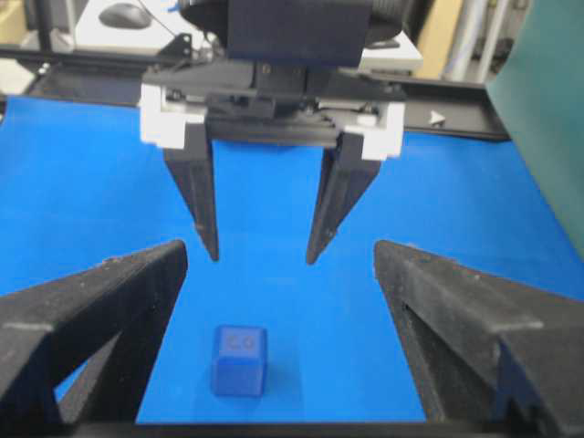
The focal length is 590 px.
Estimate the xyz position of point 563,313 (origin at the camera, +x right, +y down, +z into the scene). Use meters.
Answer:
(0.043, 0.014, 0.093)

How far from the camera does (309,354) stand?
49.4 cm

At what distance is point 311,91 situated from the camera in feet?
0.872

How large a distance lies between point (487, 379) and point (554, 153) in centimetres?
70.0

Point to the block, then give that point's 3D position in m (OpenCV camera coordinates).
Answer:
(239, 359), at (-0.035, 0.094, 0.419)

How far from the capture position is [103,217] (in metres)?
0.598

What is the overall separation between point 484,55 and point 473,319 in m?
2.526

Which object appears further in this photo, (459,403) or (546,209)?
(546,209)

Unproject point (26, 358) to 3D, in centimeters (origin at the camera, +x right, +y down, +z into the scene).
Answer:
(-3.5, 1.7, 7.9)

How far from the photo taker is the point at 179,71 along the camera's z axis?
26.7 cm

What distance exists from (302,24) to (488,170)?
0.581 m

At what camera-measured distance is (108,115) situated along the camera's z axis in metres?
0.760

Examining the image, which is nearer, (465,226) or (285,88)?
(285,88)

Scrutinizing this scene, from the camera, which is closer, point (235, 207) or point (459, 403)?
point (459, 403)

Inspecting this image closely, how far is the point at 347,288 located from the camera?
56.3 centimetres

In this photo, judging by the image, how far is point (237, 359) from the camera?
1.376 ft

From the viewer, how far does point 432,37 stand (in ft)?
8.550

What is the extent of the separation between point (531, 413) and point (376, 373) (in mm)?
421
